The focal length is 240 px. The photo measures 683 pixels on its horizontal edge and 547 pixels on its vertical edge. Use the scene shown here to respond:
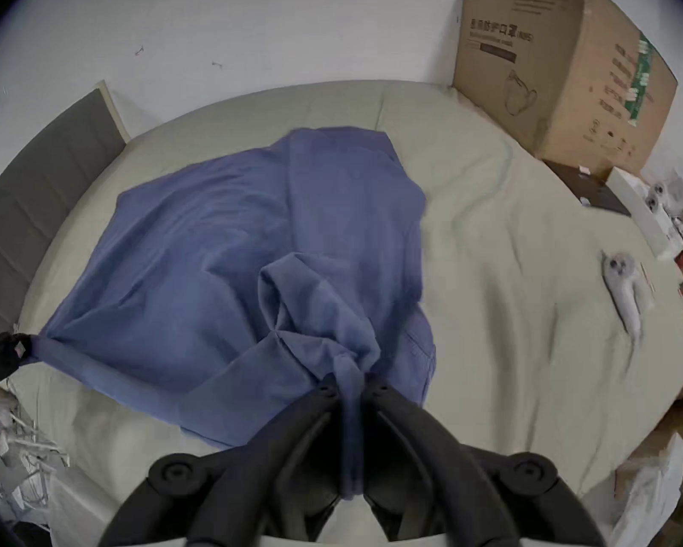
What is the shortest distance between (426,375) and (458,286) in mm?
103

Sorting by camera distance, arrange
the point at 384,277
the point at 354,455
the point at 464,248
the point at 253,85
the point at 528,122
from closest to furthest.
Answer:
the point at 354,455, the point at 384,277, the point at 464,248, the point at 528,122, the point at 253,85

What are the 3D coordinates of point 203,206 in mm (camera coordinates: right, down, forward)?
(-197, -95, 303)

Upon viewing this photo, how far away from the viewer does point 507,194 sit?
311 mm

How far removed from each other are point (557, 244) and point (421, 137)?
0.314 metres

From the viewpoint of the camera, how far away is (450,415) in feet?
0.543

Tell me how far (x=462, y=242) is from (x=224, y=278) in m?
0.267

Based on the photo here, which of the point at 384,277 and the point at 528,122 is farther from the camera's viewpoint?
the point at 528,122

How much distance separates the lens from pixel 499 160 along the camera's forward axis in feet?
1.214

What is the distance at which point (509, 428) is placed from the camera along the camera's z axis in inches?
5.88

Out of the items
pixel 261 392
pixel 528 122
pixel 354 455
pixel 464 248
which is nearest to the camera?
pixel 354 455

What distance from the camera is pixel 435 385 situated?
18.1 centimetres

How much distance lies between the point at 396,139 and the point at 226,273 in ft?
1.229

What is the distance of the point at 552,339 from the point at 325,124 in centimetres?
54.6

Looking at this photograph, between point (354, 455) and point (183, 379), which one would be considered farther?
point (183, 379)

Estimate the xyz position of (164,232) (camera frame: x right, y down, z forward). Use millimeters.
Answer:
(-255, -59, 287)

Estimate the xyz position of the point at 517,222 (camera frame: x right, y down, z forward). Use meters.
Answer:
(0.247, -0.073, 0.278)

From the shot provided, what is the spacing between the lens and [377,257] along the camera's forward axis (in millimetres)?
229

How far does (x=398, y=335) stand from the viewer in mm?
181

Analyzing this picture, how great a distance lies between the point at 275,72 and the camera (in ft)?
2.262

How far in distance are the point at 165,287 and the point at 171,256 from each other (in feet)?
0.153

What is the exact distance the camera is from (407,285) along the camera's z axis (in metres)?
0.217

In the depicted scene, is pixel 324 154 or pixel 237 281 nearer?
pixel 237 281
